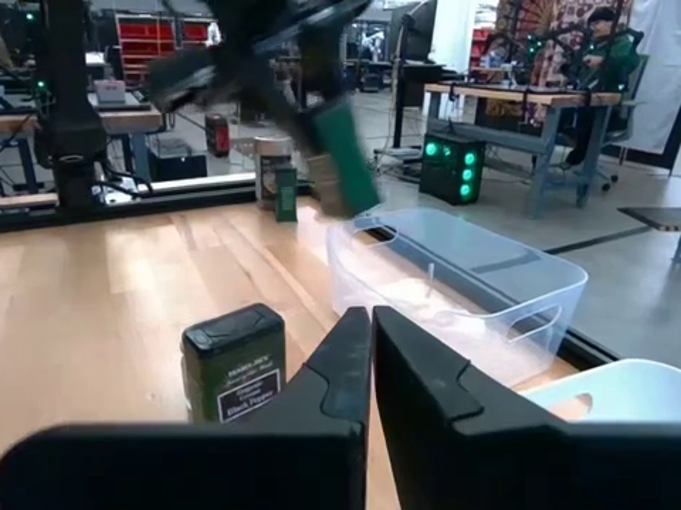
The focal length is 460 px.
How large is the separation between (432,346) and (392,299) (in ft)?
1.278

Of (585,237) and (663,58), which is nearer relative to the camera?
(585,237)

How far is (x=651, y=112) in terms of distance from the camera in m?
4.498

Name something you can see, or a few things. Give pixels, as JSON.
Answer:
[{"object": "clear tray", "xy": [463, 284]}]

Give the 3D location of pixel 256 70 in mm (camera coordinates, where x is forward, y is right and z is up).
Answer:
(286, -53, 117)

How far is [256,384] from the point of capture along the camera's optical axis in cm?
28.1

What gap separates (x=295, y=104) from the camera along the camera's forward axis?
1.012 ft

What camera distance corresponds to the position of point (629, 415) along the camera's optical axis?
10.04 inches

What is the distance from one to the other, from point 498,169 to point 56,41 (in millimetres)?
4324

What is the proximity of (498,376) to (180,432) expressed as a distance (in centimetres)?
35.2

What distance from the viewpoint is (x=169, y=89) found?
0.266 m

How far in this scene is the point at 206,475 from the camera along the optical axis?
0.035 meters

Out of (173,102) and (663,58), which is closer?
(173,102)

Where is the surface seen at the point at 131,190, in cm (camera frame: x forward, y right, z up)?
(73.2, -34.2, 10.5)

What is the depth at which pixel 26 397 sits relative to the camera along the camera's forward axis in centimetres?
32.2

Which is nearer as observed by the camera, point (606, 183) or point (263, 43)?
point (263, 43)

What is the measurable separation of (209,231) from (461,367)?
0.611m

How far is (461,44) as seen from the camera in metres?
3.860
